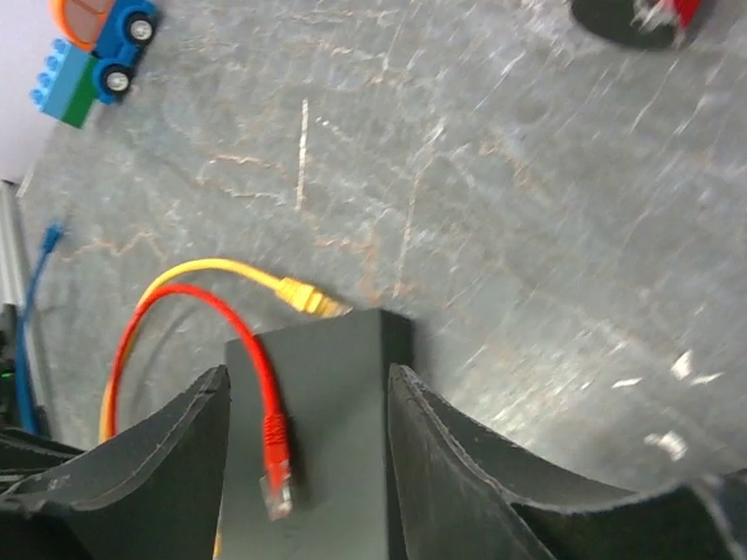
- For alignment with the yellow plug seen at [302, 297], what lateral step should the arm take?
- Left by 0.4 centimetres
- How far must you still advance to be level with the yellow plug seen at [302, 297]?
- 10.1 centimetres
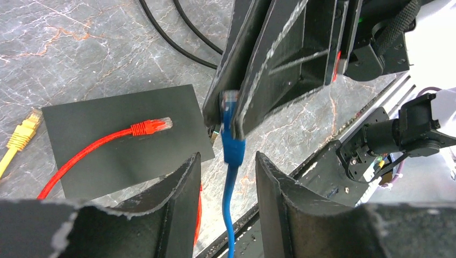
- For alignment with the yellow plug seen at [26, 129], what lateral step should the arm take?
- Left by 19.5 centimetres
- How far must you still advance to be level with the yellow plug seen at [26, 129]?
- 6.2 centimetres
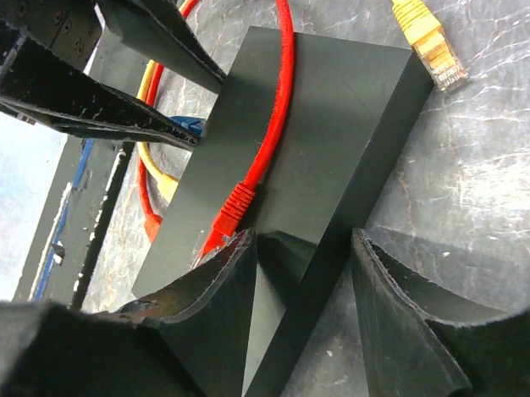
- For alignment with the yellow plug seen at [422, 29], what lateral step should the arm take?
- Right by 4.5 centimetres
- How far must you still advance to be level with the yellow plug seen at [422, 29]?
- 5.5 centimetres
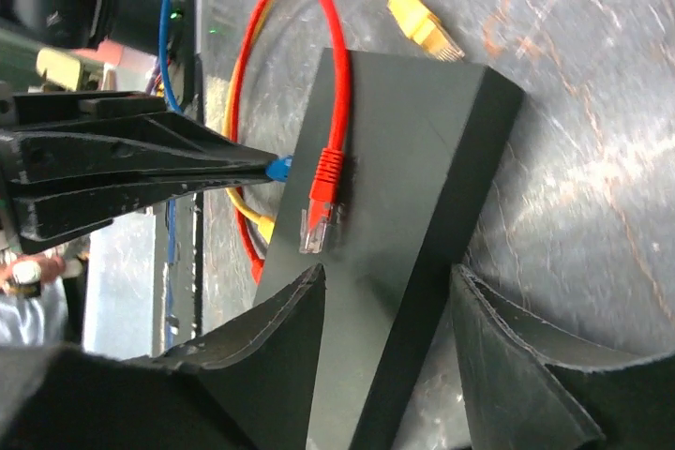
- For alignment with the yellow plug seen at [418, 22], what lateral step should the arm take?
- Right by 1.2 centimetres
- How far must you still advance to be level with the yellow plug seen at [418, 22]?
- 8.4 centimetres
